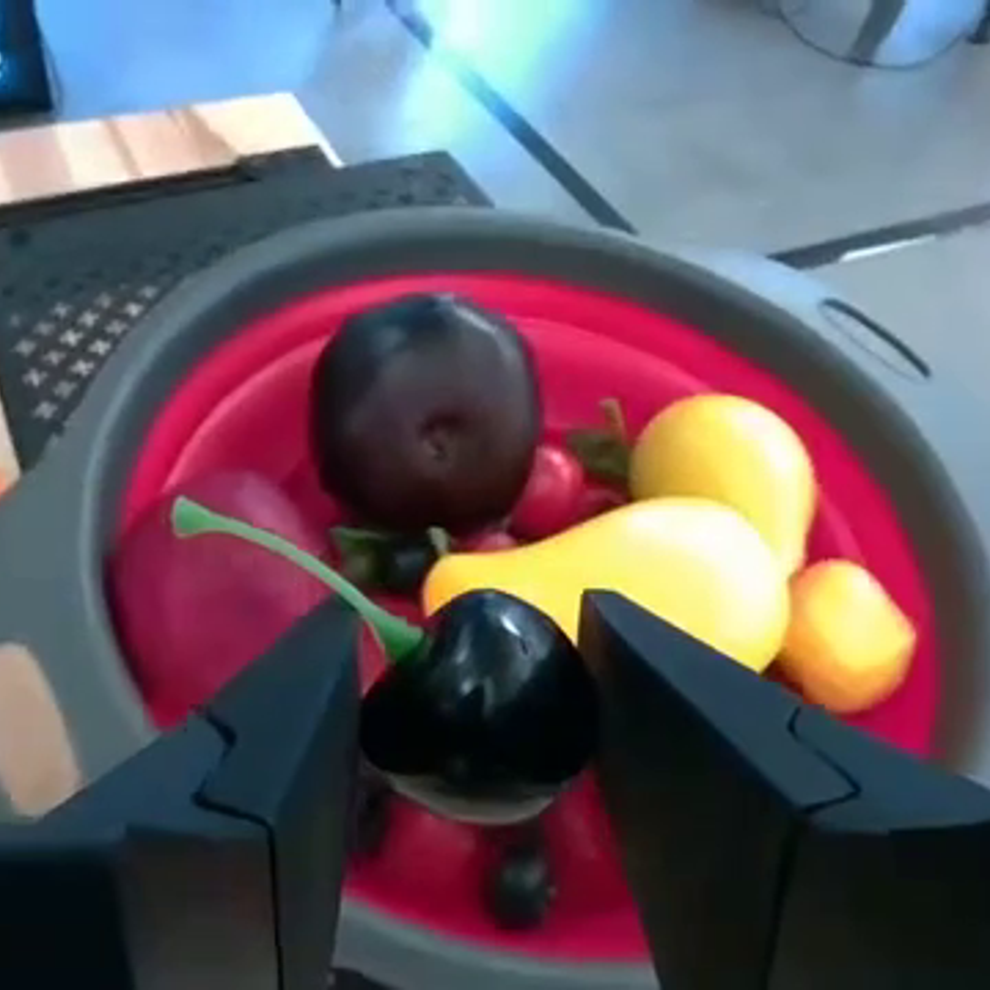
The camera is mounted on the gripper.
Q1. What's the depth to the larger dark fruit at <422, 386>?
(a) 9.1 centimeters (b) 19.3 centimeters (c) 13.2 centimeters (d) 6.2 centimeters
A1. (b) 19.3 centimeters

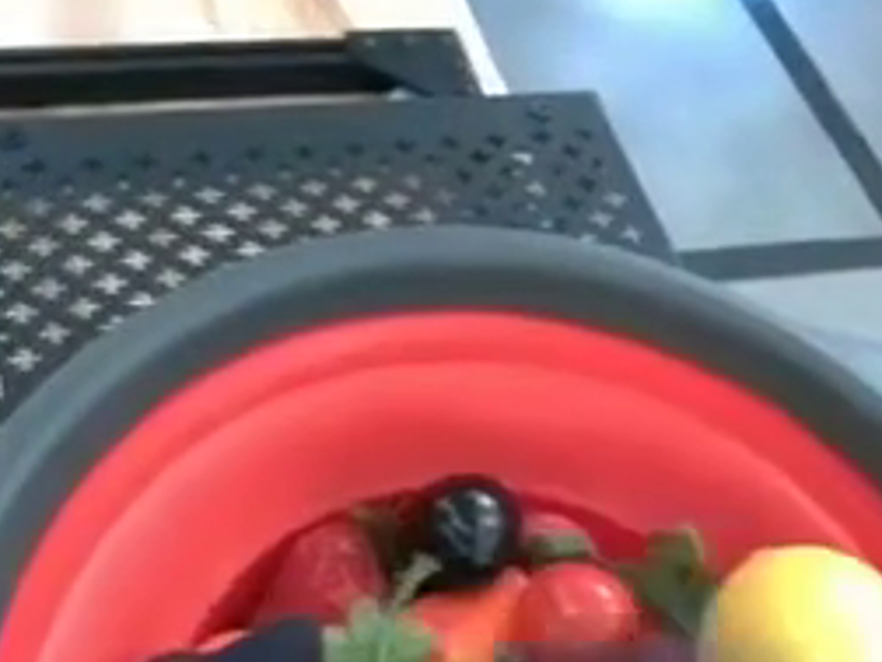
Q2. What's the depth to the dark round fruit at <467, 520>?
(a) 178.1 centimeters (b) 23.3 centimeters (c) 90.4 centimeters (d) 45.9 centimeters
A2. (b) 23.3 centimeters

